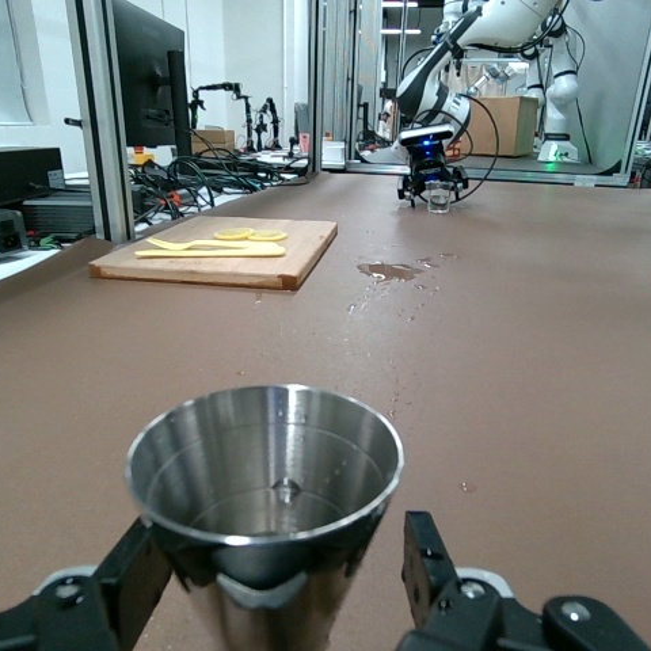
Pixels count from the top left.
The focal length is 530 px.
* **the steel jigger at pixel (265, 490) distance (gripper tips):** 5.9cm.
